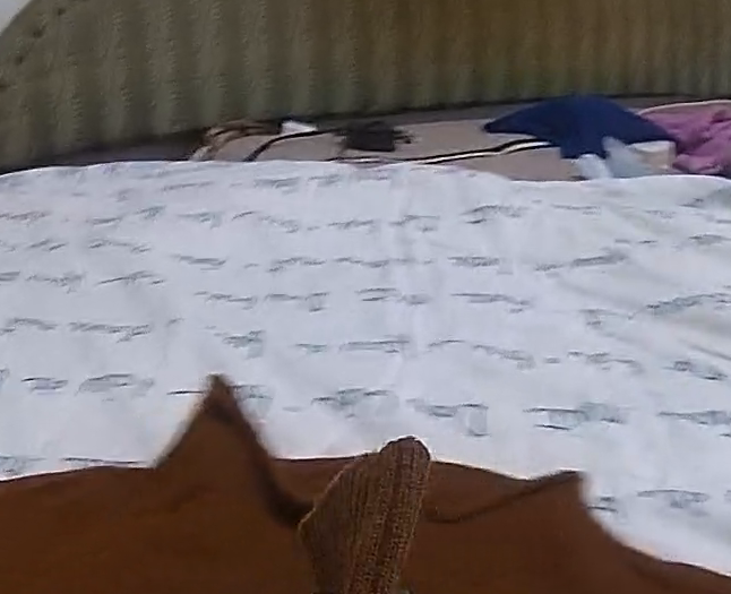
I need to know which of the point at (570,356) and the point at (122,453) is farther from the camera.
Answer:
the point at (570,356)
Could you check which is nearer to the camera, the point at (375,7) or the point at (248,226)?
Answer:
the point at (248,226)
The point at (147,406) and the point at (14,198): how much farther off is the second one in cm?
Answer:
32.3 centimeters
